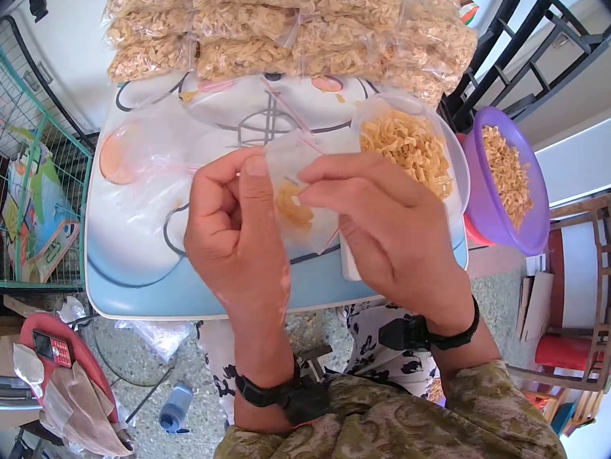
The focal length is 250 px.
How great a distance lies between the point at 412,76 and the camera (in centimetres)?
34.5

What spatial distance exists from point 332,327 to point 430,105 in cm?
73.2

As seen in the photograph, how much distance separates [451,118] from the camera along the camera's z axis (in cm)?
117.2

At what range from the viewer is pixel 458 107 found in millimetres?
1103

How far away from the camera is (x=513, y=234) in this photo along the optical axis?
0.353m

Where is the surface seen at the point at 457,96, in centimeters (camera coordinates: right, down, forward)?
(86.7, -76.0, 106.4)

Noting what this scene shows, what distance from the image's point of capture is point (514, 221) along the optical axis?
1.592 ft

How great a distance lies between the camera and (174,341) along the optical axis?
61.8 centimetres

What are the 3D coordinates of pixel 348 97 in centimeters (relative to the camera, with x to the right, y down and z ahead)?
(6.8, -21.1, 35.1)

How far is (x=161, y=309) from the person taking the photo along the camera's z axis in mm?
257

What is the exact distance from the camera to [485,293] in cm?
102.6

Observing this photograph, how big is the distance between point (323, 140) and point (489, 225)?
392mm

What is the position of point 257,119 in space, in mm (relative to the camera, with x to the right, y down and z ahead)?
(-66, -150, 308)

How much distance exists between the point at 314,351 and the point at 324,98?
745 millimetres

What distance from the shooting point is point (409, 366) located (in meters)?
0.368

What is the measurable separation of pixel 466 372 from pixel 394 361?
7.41 inches
